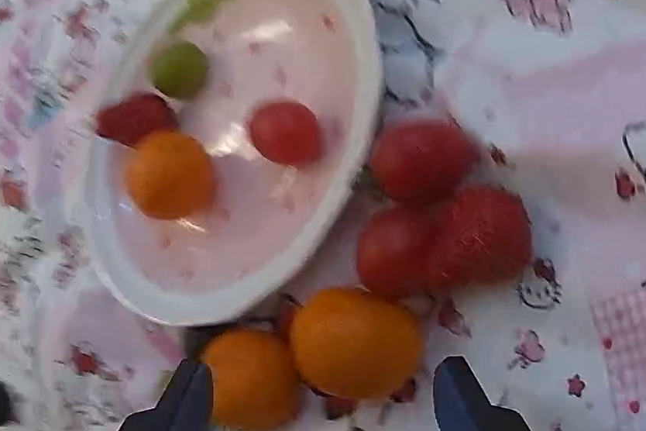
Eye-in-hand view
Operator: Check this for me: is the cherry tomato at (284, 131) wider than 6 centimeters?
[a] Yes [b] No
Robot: [b]
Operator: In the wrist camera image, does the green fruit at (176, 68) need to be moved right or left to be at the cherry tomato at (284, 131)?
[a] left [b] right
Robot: [b]
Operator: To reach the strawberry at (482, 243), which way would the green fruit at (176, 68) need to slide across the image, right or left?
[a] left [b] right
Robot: [b]
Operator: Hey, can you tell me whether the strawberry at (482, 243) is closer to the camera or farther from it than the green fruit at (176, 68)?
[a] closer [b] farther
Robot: [a]
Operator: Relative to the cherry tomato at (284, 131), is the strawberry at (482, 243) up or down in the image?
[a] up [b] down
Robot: [b]
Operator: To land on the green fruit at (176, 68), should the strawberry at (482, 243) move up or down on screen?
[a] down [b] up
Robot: [b]
